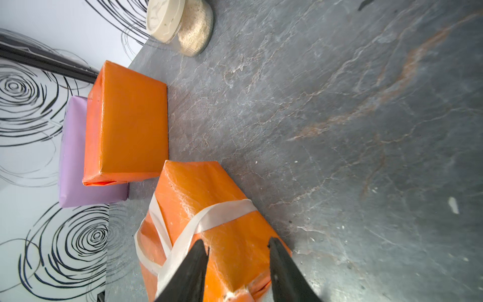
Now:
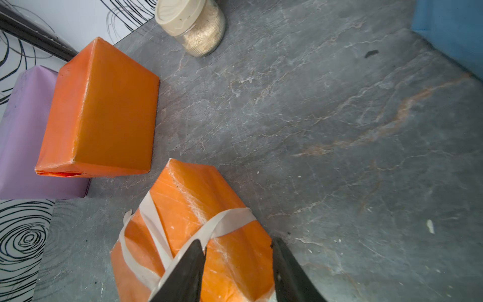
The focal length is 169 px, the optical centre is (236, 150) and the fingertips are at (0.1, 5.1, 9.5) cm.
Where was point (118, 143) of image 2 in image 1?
[136, 151]
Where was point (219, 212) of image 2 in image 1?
[206, 207]
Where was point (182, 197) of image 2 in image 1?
[175, 195]
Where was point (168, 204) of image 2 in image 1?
[167, 203]
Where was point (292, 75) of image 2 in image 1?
[280, 52]
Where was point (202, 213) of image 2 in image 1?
[191, 209]
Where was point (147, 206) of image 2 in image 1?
[153, 206]
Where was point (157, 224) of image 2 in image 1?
[162, 221]
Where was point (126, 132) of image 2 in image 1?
[142, 140]
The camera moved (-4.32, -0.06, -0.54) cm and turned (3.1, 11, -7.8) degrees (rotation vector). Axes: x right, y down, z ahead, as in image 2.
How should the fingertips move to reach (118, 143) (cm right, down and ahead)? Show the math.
In image 1: (136, 151)
Lens distortion: small
Corrected for the turn = (136, 151) rotated by (-3.1, -11, 7.8) degrees = (86, 143)
Shift in x = 86 - 118 = -32 px
Pixels from centre = 86 - 236 = -150 px
Depth = (focal length * move right - pixels from centre * move ahead) / shift = (169 * (-4.32) - (-150) * (-0.54)) / (-32) = (-730.08 - 81) / (-32) = -811.08 / (-32) = 25.3 cm
Right of the camera = (x - centre x) * depth / focal length = (118 - 236) * 25.3 / 169 = -17.7 cm
Down from the camera = (y - centre y) * depth / focal length = (143 - 150) * 25.3 / 169 = -1.0 cm
Offset = (right, down, depth) - fingertips = (-17.7, -1.0, 25.3) - (0.1, 5.1, 9.5) = (-17.8, -6.1, 15.8) cm
Would the fingertips close on that exact spot? no
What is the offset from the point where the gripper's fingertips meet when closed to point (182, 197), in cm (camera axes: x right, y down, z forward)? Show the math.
In image 1: (175, 195)
Lens distortion: small
Corrected for the turn = (175, 195) rotated by (-3.1, -11, 7.8) degrees = (127, 198)
Shift in x = 127 - 182 = -55 px
Pixels from centre = 127 - 236 = -109 px
Depth = (focal length * move right - pixels from centre * move ahead) / shift = (169 * (-4.32) - (-109) * (-0.54)) / (-55) = (-730.08 - 58.86) / (-55) = -788.94 / (-55) = 14.3 cm
Right of the camera ≈ -4.5 cm
Down from the camera ≈ 3.7 cm
Offset = (right, down, depth) - fingertips = (-4.5, 3.7, 14.3) - (0.1, 5.1, 9.5) = (-4.6, -1.4, 4.8) cm
Would the fingertips close on that exact spot? no
